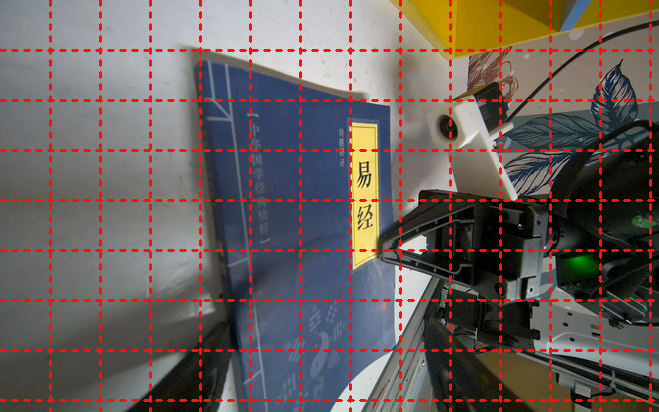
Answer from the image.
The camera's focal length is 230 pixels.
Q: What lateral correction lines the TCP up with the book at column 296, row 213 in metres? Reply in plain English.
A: 0.014m left.
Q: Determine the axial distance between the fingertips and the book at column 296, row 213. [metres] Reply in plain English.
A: Estimated 0.036m.
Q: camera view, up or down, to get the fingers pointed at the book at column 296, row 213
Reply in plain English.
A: Up, in the camera frame.
